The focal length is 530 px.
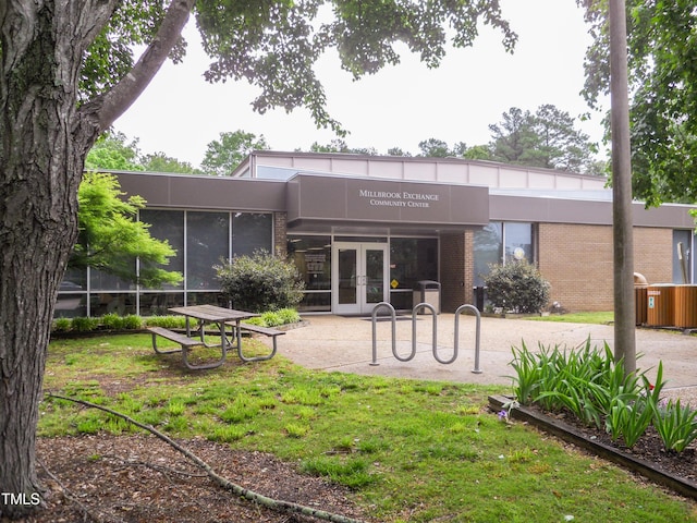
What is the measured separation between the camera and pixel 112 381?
6.52 metres

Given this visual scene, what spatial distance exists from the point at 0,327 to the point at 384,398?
12.5ft

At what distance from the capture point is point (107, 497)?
125 inches

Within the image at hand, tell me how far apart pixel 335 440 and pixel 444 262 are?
48.6 ft

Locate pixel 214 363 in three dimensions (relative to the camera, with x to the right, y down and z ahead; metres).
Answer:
(-1.90, 1.44, 7.48)

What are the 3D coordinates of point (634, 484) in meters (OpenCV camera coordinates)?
(1.86, 1.45, 3.45)

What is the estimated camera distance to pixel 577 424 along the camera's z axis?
4.43m

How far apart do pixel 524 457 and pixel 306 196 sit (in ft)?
37.1

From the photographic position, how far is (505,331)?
12.3 meters

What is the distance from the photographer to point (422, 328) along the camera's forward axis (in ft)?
41.7

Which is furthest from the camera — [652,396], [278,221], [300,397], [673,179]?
[278,221]

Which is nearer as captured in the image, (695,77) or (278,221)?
(695,77)

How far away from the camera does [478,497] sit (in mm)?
3240

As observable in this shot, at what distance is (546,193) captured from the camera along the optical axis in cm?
2466

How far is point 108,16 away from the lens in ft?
10.5

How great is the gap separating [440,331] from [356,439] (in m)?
8.07

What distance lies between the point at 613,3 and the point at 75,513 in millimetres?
5635

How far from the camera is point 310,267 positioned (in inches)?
661

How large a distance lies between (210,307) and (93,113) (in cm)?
649

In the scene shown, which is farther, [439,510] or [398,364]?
[398,364]

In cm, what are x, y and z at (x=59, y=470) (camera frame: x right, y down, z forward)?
(-195, 140, 357)

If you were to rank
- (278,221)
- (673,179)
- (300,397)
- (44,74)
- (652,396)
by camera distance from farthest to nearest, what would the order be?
(278,221) > (673,179) > (300,397) > (652,396) > (44,74)

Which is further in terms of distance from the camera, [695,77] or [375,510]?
[695,77]
